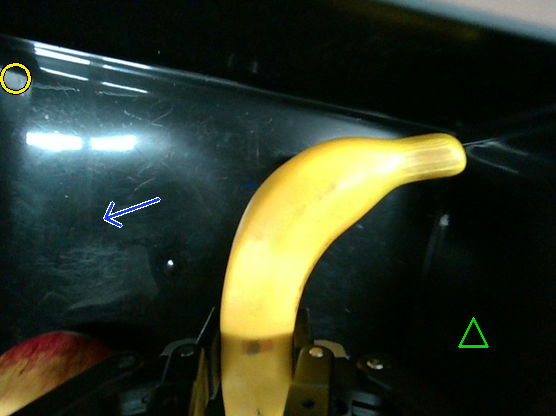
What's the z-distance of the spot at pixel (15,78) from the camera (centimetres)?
17.6
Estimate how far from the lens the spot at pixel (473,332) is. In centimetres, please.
16.7
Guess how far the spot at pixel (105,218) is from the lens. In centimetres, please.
18.8
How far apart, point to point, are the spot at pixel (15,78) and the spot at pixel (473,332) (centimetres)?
27.0
